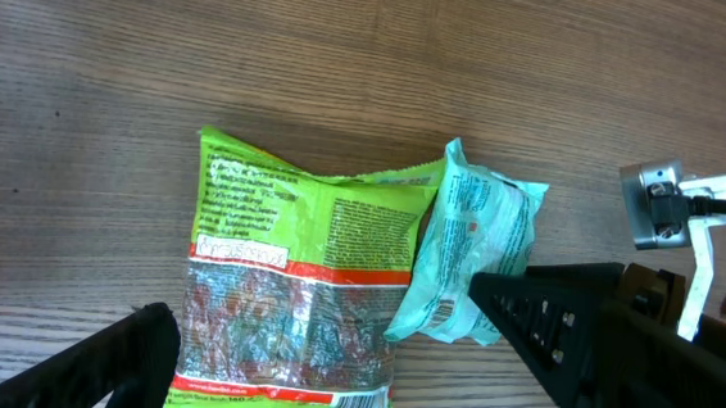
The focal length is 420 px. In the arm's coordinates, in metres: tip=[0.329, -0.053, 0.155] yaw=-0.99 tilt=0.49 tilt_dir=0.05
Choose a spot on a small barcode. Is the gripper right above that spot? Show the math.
Small barcode: at (444, 316)
Where the gripper would land: (318, 230)
Error right in the picture ≈ 0.074 m
Error up in the picture ≈ -0.053 m
Picture right, in the arm's axes = (cos(yaw), sin(yaw)) = (cos(-0.99), sin(-0.99)) = (0.549, -0.836)
Picture up, in the arm's axes = (-sin(yaw), cos(yaw)) = (0.836, 0.549)
Move = error right × picture right + error up × picture up = 0.074 × (0.549, -0.836) + (-0.053) × (0.836, 0.549) = (-0.004, -0.091) m
New position = tip + move = (0.329, -0.053) + (-0.004, -0.091) = (0.325, -0.144) m
Length of the move = √((-0.004)² + (-0.091)²) = 0.091 m
Lined up (within 0.02 m)? 0.091 ≥ 0.02, so no
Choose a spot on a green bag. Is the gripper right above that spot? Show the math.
Green bag: at (296, 266)
Where the gripper would land: (318, 230)
Error right in the picture ≈ -0.011 m
Error up in the picture ≈ -0.020 m
Picture right, in the arm's axes = (cos(yaw), sin(yaw)) = (cos(-0.99), sin(-0.99)) = (0.549, -0.836)
Picture up, in the arm's axes = (-sin(yaw), cos(yaw)) = (0.836, 0.549)
Move = error right × picture right + error up × picture up = -0.011 × (0.549, -0.836) + (-0.020) × (0.836, 0.549) = (-0.023, -0.002) m
New position = tip + move = (0.329, -0.053) + (-0.023, -0.002) = (0.306, -0.055) m
Length of the move = √((-0.023)² + (-0.002)²) = 0.023 m
Lined up (within 0.02 m)? 0.023 ≥ 0.02, so no
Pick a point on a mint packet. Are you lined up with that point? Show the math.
Mint packet: at (480, 240)
Where the gripper would land: (318, 230)
Error right in the picture ≈ 0.096 m
Error up in the picture ≈ -0.008 m
Picture right, in the arm's axes = (cos(yaw), sin(yaw)) = (cos(-0.99), sin(-0.99)) = (0.549, -0.836)
Picture up, in the arm's axes = (-sin(yaw), cos(yaw)) = (0.836, 0.549)
Move = error right × picture right + error up × picture up = 0.096 × (0.549, -0.836) + (-0.008) × (0.836, 0.549) = (0.046, -0.085) m
New position = tip + move = (0.329, -0.053) + (0.046, -0.085) = (0.375, -0.138) m
Length of the move = √(0.046² + (-0.085)²) = 0.097 m
Lined up (within 0.02 m)? 0.097 ≥ 0.02, so no
